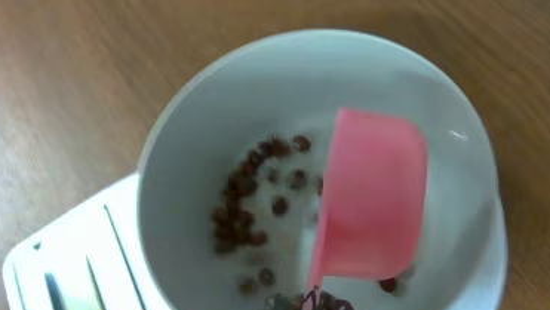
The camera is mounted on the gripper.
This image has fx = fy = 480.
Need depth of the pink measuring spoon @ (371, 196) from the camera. 0.110 metres
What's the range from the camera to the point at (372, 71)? 0.182 metres
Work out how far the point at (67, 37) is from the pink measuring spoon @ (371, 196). 0.286 metres
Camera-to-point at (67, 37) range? 0.331 metres
